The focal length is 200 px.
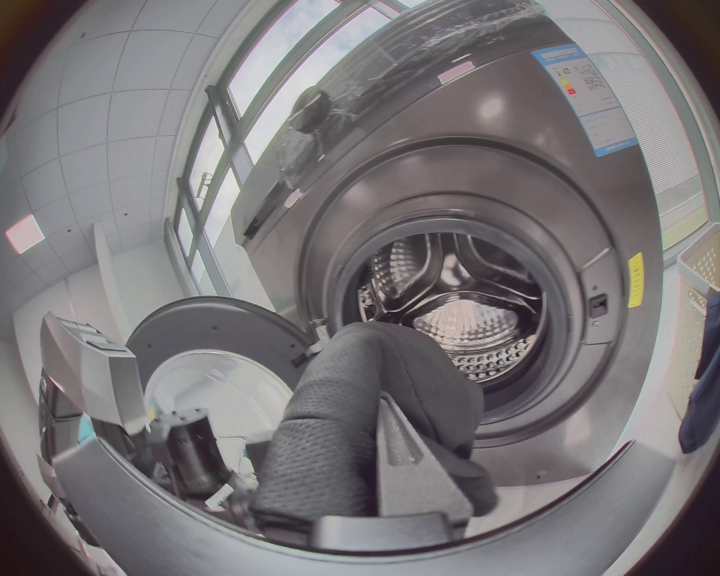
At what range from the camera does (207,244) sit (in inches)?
87.44

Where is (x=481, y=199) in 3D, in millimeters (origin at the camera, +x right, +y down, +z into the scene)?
(112, -82, 153)

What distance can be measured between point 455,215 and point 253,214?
1.010 feet

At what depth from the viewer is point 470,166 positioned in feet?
0.472

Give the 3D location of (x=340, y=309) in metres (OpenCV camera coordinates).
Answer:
(-0.029, 0.034, 0.292)

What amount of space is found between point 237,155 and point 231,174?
0.759ft

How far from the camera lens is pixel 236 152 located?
4.068ft

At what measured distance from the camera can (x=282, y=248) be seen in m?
0.301

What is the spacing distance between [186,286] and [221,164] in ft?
8.707

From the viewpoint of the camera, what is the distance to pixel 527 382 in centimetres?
19.7

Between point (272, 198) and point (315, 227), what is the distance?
0.091 meters

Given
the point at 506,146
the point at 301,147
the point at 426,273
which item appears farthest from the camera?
the point at 426,273

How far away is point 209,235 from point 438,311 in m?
2.828

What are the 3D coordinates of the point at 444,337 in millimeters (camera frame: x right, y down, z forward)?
(245, 144, 527)

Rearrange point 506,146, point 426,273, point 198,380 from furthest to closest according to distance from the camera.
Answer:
point 426,273, point 198,380, point 506,146

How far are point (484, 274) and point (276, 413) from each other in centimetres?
51.5

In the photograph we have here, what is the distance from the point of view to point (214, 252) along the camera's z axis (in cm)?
227.2

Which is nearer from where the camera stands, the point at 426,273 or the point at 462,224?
the point at 462,224

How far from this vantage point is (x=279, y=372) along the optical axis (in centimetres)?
29.1

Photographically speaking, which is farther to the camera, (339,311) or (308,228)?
(339,311)

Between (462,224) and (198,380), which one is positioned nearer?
(462,224)

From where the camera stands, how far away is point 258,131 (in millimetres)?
1148

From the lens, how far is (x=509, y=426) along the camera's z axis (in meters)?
0.211
